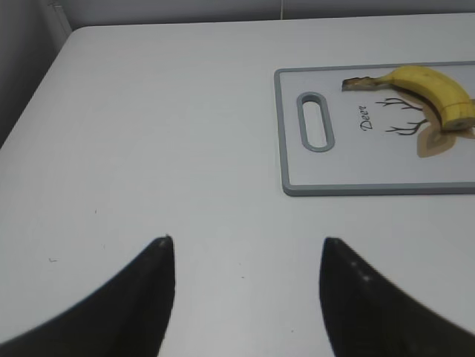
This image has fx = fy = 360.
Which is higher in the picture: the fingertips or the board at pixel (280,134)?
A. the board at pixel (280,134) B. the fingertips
A.
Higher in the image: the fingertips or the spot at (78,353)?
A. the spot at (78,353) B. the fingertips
B.
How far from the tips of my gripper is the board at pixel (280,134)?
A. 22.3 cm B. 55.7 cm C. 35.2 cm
C.
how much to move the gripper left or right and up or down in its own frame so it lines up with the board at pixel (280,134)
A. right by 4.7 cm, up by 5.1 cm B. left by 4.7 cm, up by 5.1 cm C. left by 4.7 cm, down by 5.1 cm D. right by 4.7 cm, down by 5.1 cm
D.
